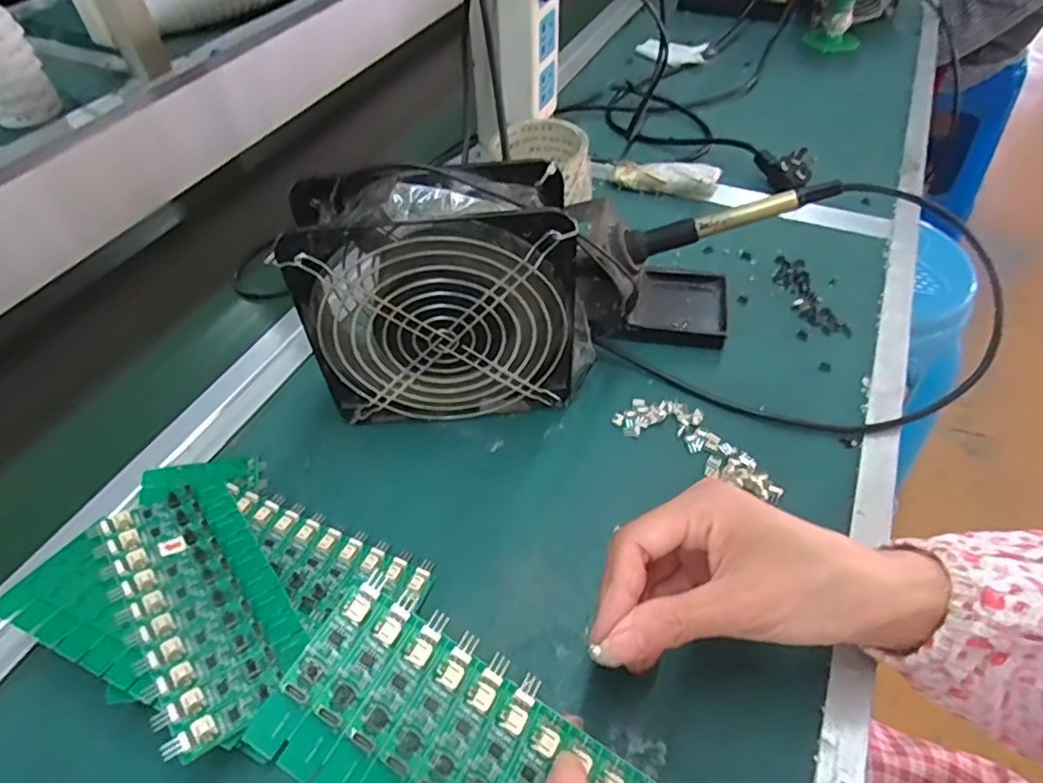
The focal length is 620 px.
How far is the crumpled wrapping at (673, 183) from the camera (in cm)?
56.3
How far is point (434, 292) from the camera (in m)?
0.337
